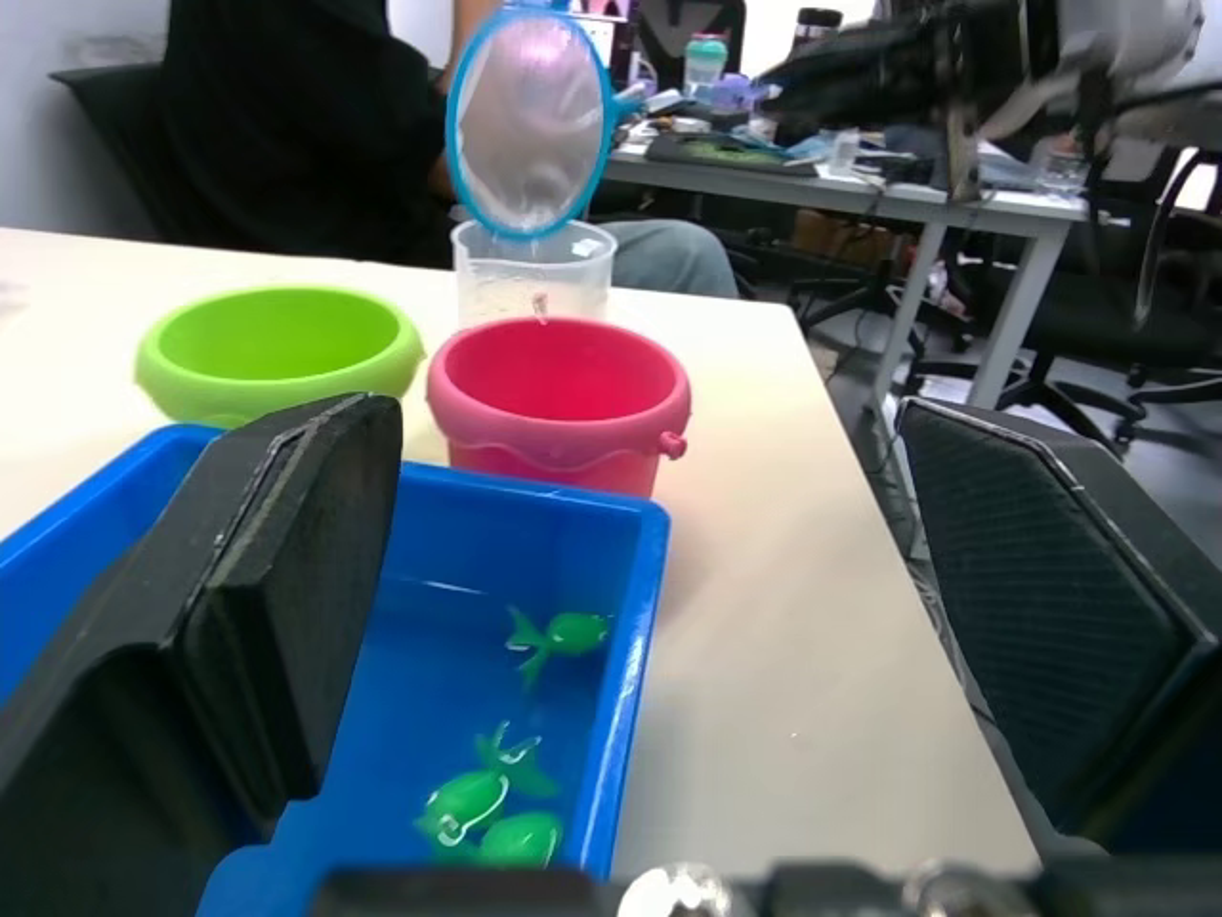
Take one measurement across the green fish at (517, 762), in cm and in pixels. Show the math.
Actual span ≈ 1.6 cm
Opposite edges: (507, 777), (537, 737)
Apparent span = √((537 − 507)² + (777 − 737)²) = 50 px
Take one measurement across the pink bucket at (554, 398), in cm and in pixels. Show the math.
Actual span ≈ 10.9 cm
Opposite edges: (429, 380), (688, 419)
Apparent span = √((688 − 429)² + (419 − 380)²) = 262 px
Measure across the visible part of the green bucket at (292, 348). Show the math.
Actual span ≈ 11.6 cm
Opposite edges: (136, 377), (414, 327)
Apparent span = √((414 − 136)² + (377 − 327)²) = 282 px
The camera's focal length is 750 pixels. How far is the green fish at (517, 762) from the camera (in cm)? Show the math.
Distance = focal length × actual span ÷ apparent span = 750 × 1.6 ÷ 50 = 24.0 cm
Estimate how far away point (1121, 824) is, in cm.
6.4
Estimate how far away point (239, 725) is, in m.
0.061
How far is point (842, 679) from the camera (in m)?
0.310
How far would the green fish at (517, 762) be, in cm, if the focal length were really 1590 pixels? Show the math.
Distance = focal length × actual span ÷ apparent span = 1590 × 1.6 ÷ 50 = 50.9 cm
